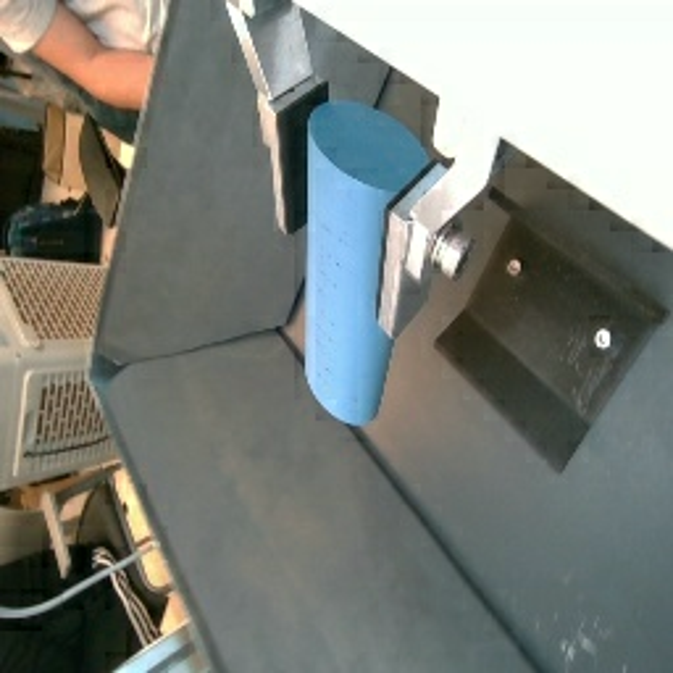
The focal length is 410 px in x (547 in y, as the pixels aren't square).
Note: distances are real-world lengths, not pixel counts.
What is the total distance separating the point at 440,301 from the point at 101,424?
1.206 metres

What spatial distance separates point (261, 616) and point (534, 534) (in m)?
0.244

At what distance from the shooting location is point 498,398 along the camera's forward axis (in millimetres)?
321

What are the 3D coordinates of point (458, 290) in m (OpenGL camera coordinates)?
(0.118, 0.031, -0.373)

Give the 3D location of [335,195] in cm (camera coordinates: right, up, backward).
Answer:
(0.2, 3.2, -12.4)

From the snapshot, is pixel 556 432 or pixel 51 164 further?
pixel 51 164

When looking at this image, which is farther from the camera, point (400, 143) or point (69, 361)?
point (69, 361)

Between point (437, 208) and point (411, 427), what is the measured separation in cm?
32.1

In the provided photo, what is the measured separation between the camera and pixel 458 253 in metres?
0.105

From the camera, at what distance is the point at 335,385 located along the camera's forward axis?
6.68 inches

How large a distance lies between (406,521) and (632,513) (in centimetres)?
18.0

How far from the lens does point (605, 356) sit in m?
0.301

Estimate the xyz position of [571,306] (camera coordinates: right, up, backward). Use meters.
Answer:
(0.187, 0.017, -0.314)

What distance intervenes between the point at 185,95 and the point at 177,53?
2.9cm

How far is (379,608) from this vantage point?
0.363 metres

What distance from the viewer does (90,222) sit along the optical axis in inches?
90.96

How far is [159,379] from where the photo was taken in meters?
0.498

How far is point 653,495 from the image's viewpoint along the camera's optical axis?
29.1cm

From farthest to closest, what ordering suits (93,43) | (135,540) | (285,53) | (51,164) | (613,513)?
(51,164) → (135,540) → (93,43) → (613,513) → (285,53)

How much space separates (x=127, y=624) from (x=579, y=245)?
1342 millimetres

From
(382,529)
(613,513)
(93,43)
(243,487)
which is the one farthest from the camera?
(93,43)

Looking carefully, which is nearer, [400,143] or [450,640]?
[400,143]

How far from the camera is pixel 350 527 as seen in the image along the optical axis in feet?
1.299
